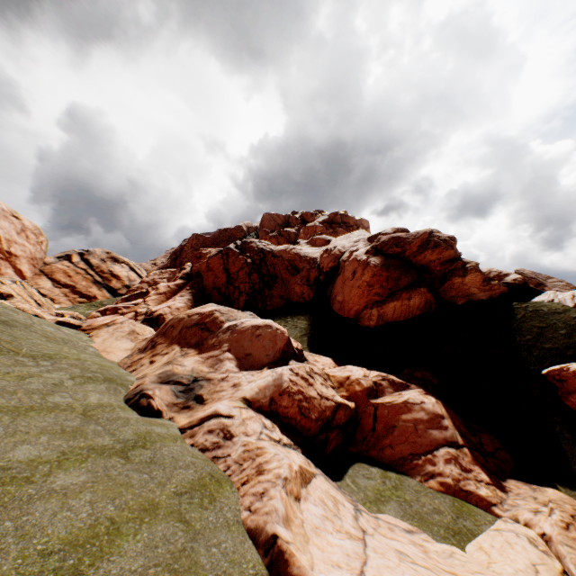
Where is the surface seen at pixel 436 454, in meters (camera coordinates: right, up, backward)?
(7.72, -8.65, -14.93)

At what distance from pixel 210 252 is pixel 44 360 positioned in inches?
1255

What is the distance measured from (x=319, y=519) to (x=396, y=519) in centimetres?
520

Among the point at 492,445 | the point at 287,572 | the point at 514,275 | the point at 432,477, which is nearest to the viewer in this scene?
the point at 287,572

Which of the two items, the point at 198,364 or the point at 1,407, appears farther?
the point at 198,364

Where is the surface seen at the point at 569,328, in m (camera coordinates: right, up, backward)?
(19.59, -2.79, -20.06)

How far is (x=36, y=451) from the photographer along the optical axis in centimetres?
834

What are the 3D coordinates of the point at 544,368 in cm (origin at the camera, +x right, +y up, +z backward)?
(1682, -529, -1892)

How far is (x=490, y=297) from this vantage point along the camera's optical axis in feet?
83.7

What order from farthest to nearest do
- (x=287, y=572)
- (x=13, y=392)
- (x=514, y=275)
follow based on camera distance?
(x=514, y=275)
(x=13, y=392)
(x=287, y=572)

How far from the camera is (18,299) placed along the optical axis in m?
31.1

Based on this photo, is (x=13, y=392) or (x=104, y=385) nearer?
(x=13, y=392)

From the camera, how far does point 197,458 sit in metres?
10.1

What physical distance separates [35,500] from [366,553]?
27.2 ft

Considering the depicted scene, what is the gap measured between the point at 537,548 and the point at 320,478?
7.99 m

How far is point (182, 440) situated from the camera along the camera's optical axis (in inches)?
455

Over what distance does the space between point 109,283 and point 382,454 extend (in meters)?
54.3

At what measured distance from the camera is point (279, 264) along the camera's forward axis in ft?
139

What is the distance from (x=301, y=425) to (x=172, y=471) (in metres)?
6.85

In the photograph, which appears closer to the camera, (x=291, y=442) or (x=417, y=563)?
(x=417, y=563)

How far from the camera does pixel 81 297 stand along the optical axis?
159 ft

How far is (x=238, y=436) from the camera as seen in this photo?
11.4 m

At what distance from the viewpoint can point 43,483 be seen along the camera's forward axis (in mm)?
7355
